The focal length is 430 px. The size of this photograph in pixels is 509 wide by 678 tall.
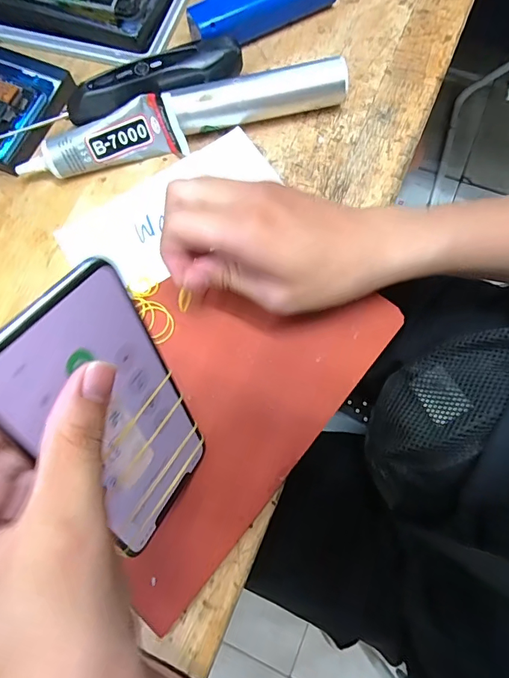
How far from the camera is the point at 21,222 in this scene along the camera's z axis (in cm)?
33.5

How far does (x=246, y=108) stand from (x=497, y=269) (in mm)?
220

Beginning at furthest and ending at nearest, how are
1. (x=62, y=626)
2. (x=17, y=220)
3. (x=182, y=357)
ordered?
(x=17, y=220) > (x=182, y=357) > (x=62, y=626)

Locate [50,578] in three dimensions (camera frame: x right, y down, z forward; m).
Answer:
(-0.064, 0.075, 0.137)

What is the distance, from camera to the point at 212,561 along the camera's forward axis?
269 mm

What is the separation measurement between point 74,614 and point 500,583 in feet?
0.776

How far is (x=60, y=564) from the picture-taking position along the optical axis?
0.456 ft

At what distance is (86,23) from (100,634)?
0.432 metres

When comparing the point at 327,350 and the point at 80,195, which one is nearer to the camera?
the point at 327,350

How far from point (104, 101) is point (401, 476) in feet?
1.232

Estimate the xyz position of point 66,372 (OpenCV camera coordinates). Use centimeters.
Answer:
(-7.5, 1.3, 17.0)

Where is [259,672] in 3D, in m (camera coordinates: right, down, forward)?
(0.009, 0.657, 0.888)

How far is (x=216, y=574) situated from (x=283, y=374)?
0.421ft

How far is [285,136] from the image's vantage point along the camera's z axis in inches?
13.60

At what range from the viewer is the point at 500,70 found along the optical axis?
3.806 ft

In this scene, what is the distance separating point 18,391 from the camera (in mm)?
155

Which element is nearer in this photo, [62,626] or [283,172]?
[62,626]

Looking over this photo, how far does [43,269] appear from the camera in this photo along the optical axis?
322mm

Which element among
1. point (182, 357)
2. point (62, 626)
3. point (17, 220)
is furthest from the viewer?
point (17, 220)

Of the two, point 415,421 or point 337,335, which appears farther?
point 415,421

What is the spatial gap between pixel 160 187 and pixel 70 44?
0.562 ft

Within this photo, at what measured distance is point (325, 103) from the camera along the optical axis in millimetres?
338

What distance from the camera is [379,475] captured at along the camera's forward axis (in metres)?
0.348
